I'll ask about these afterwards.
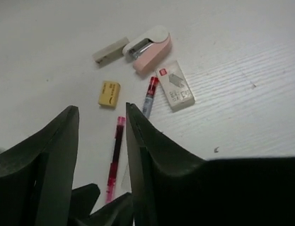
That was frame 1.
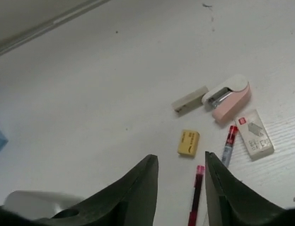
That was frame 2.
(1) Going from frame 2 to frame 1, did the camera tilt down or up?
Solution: down
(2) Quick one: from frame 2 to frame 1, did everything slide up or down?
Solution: up
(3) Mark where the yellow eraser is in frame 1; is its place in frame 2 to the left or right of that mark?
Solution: right
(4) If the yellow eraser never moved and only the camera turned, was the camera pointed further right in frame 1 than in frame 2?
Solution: yes
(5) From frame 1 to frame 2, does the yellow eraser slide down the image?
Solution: yes
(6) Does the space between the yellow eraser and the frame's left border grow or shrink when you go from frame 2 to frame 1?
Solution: shrink
